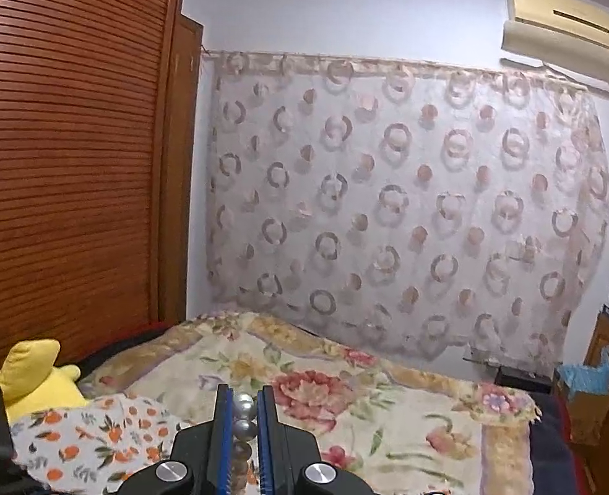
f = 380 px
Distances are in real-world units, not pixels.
If I drew a straight line from the spot at 223,182 to the spot at 168,271, how long would it be? Tell me briefly.
I'd say 2.9 ft.
If I drew a straight line from the spot at 437,38 to the spot at 414,467, how long would it be? Tell me briefly.
I'd say 6.5 ft.
If I drew a straight line from the spot at 225,297 to the spot at 392,270, how long would it be? Tell me briefly.
I'd say 3.5 ft.
